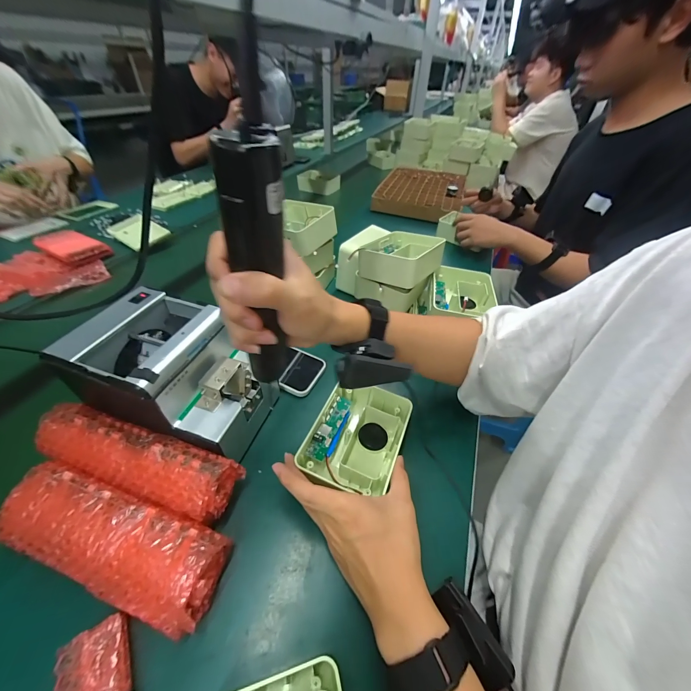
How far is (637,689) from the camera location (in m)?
0.161

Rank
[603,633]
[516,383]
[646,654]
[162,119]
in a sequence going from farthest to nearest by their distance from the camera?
[162,119]
[516,383]
[603,633]
[646,654]

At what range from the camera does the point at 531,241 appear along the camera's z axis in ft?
2.238

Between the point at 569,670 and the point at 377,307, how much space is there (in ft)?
0.968

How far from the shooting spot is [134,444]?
11.59 inches

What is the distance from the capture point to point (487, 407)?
1.234ft

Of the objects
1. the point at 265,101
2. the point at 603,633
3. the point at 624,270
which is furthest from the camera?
the point at 265,101

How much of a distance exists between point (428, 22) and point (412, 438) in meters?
1.735

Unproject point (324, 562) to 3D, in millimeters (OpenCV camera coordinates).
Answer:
(-21, 221, 296)

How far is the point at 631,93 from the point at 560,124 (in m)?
1.405

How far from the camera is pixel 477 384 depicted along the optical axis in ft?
1.165

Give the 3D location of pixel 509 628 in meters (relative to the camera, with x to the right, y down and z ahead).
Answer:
(0.151, 0.260, 0.268)

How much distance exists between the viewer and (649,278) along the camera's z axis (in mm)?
205

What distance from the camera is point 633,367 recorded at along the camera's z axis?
20.3 cm

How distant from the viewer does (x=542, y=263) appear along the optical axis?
2.192 ft

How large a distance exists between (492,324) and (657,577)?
0.767ft

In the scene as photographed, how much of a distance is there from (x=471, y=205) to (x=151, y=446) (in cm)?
90.9

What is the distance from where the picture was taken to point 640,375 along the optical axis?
19.7 centimetres

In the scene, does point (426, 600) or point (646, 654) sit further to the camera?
point (426, 600)

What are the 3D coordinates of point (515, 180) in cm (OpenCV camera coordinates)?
(105.1, -102.4, 180.3)

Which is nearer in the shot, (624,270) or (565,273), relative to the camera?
(624,270)

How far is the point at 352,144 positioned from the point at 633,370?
2085 millimetres
